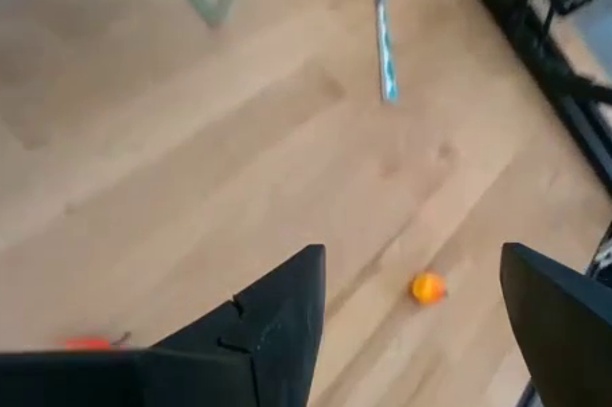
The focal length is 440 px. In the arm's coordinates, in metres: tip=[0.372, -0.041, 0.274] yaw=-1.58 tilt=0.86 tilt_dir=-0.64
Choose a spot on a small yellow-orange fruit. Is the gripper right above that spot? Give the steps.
Small yellow-orange fruit: pixel (429, 285)
Where the gripper would land: (178, 300)
Offset right in the image ≈ 0.221 m
Offset up in the image ≈ 0.020 m
Image right, in the arm's axes = (cos(yaw), sin(yaw)) = (cos(-1.58), sin(-1.58)) = (-0.009, -1.000)
Image up, in the arm's axes = (-sin(yaw), cos(yaw)) = (1.000, -0.009)
Move = offset right × image right + offset up × image up = 0.221 × (-0.009, -1.000) + 0.020 × (1.000, -0.009) = (0.018, -0.221) m
New position = tip + move = (0.372, -0.041) + (0.018, -0.221) = (0.390, -0.262) m
Length of the move = √(0.018² + (-0.221)²) = 0.222 m
Lined up (within 0.02 m)? 0.222 ≥ 0.02, so no
